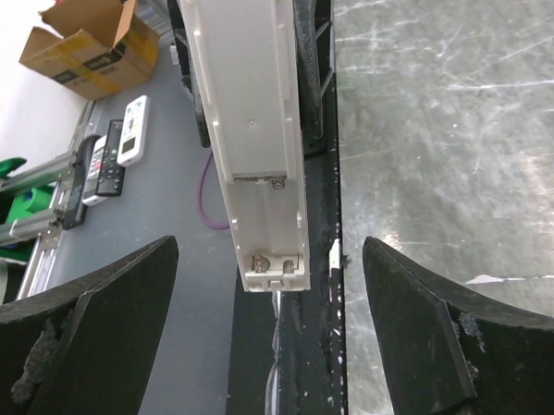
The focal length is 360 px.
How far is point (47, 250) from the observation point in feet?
2.07

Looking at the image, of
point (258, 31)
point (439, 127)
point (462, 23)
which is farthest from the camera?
point (462, 23)

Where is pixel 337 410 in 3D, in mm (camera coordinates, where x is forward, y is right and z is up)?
(296, 49, -165)

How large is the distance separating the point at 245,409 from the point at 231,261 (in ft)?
0.49

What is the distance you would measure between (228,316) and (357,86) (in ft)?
0.98

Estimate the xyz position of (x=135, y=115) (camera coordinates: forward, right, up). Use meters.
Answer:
(0.613, -0.239, 0.156)

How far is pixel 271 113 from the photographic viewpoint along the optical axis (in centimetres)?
10.8

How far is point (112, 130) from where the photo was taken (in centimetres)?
62.5

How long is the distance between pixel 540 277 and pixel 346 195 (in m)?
0.18

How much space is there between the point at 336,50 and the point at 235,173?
0.41m

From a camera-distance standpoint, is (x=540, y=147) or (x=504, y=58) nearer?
(x=540, y=147)

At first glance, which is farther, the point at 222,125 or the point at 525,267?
the point at 525,267

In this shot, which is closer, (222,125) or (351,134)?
(222,125)

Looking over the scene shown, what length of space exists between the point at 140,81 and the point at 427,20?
0.52 meters

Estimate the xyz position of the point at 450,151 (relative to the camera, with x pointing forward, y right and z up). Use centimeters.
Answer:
(33.4, 16.2, 5.3)

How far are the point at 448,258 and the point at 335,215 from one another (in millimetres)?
113

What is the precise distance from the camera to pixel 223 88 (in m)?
0.10

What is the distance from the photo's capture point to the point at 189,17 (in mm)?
92

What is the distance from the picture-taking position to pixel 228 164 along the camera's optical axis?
0.385ft

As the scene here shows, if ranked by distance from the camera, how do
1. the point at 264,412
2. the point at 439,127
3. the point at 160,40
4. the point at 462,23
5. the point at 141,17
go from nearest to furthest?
the point at 264,412, the point at 439,127, the point at 462,23, the point at 160,40, the point at 141,17

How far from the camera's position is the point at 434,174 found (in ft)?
1.09

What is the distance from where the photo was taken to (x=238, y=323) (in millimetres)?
372

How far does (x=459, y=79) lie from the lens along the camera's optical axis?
359mm
